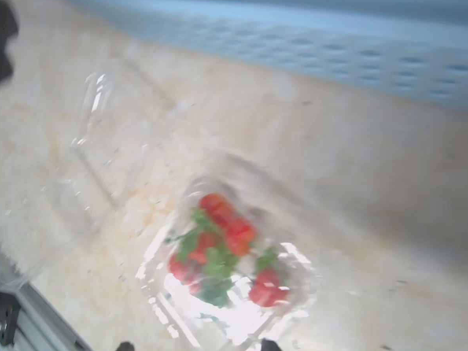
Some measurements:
What's the sideways correction so the jaws line up with the light blue perforated basket at (448, 0)? Answer in inches. Count right as positive. Answer: 4.8
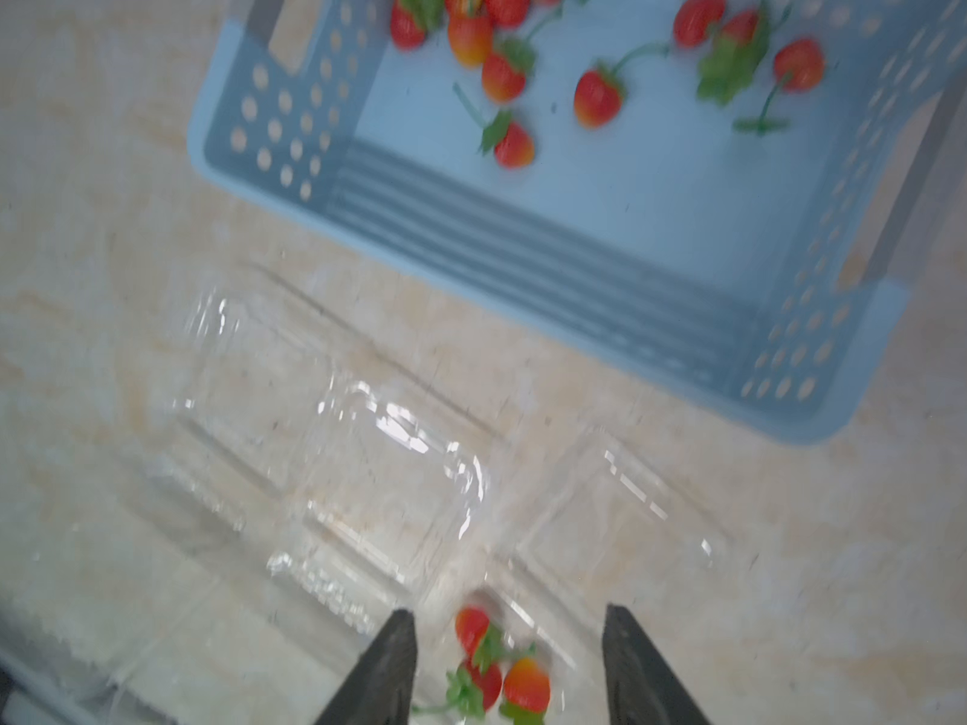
What's the sideways correction so the jaws line up with the light blue basket at (666, 240)? Answer in inches. Count right as positive. Answer: 3.3
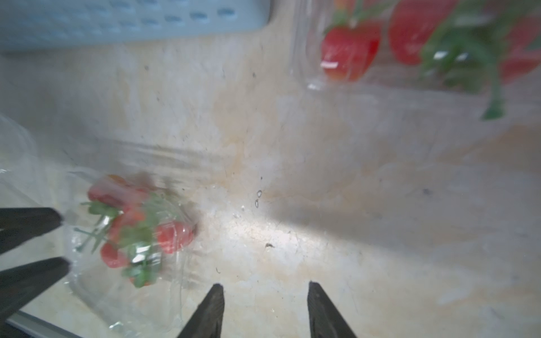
What's the sideways correction so the jaws line up with the light blue perforated basket at (79, 26)? Answer in inches. Count right as positive. Answer: -4.1
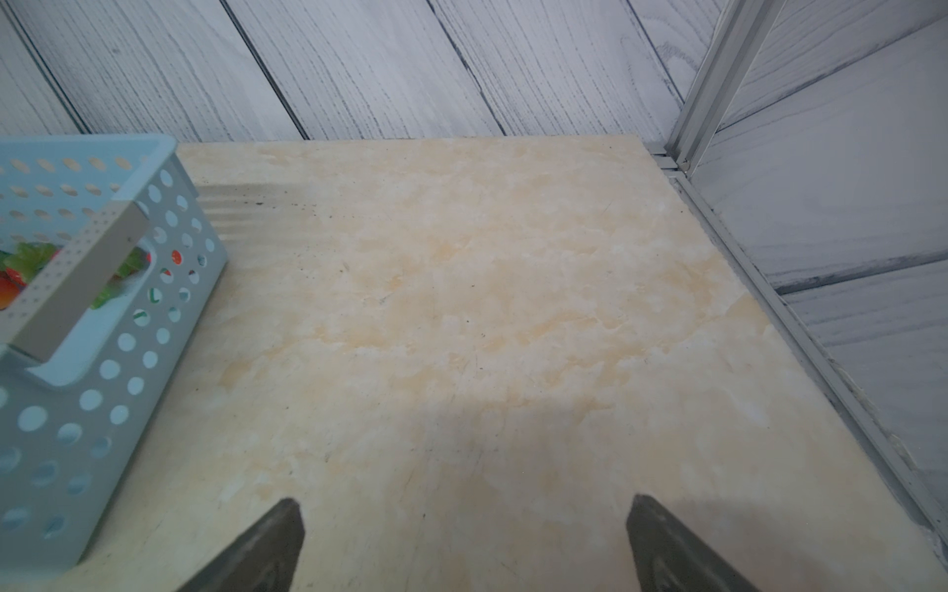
What's the sideways correction so the jaws line up with the basket at (97, 194)? Answer in inches. Positive means right. Answer: -8.7
